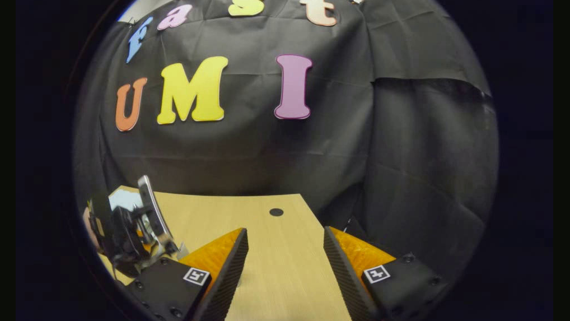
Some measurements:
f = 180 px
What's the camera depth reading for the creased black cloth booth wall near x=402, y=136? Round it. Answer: 26 inches.
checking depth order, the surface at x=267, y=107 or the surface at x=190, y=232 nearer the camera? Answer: The surface at x=190, y=232.
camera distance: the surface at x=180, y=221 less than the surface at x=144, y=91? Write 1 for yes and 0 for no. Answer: 1
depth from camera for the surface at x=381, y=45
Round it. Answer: 27 inches.
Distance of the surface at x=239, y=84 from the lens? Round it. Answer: 25 inches.
